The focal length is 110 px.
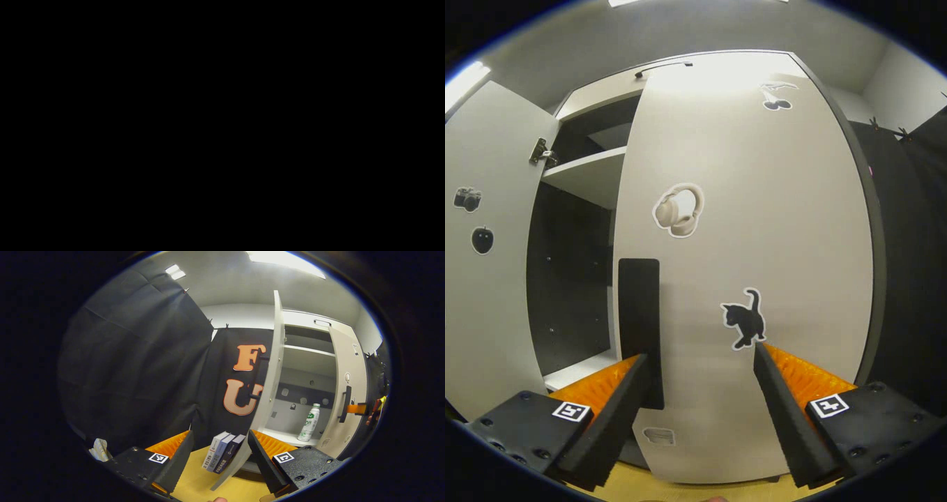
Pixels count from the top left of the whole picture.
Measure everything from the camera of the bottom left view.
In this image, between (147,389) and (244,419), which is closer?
(147,389)

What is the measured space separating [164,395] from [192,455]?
1.737 ft

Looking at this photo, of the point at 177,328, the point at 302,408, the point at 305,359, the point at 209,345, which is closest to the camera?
the point at 305,359

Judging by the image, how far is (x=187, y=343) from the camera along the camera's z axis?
2.617 ft

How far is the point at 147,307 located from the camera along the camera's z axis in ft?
1.318

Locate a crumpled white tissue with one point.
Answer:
(99, 449)

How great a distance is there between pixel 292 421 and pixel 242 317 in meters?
1.601

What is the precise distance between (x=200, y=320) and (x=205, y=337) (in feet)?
0.635

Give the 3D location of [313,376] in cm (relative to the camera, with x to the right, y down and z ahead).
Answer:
(59.3, -1.8, 53.6)

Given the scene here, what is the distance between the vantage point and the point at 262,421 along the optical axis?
169 mm

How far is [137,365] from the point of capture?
1.519ft

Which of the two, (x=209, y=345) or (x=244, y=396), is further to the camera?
(x=209, y=345)

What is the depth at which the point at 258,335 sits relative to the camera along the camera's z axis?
100.8 cm

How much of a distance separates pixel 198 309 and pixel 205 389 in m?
0.857

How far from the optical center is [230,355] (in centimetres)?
106.1

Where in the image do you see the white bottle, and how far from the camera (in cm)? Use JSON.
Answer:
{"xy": [309, 422], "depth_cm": 33.1}

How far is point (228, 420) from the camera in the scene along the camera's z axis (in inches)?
35.87

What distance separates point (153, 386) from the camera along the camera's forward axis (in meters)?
0.583

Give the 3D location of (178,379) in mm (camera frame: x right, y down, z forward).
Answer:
(-312, 9, 781)

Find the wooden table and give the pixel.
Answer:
(198, 477)
